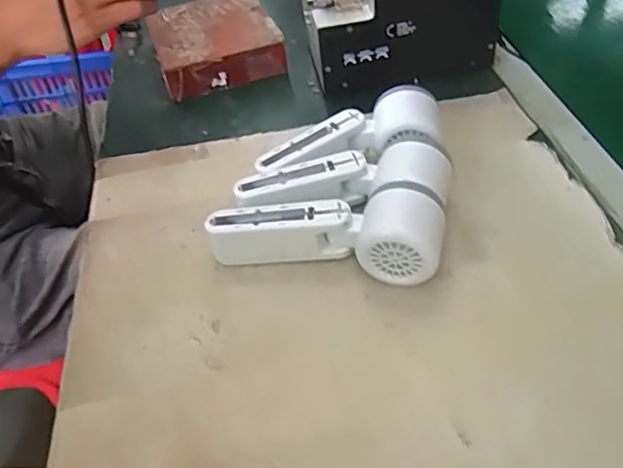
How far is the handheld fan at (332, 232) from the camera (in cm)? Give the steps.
Opposite edges: (206, 232), (445, 232)
Actual size ≈ 17.3 cm
Size in pixels = 445 - 206 = 239 px
Focal length ≈ 580 px
Depth = focal length × actual size / size in pixels = 580 × 17.3 / 239 = 42.0 cm
